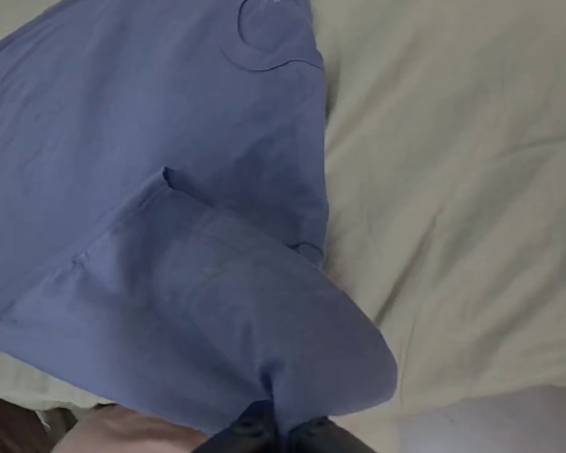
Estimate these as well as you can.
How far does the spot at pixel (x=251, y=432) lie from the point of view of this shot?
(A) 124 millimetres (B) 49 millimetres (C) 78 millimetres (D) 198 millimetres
(C)
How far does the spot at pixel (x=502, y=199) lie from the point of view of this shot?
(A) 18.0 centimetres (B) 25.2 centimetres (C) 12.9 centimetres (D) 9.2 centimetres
(A)
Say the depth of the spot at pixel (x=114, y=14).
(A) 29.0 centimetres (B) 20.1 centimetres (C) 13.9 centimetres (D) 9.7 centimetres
(A)
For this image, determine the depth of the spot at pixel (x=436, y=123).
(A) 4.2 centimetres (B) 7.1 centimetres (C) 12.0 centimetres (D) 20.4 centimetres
(D)
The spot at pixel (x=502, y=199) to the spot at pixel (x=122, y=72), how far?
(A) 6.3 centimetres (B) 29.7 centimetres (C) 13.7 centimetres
(B)
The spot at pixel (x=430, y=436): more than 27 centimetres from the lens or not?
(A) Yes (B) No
(A)
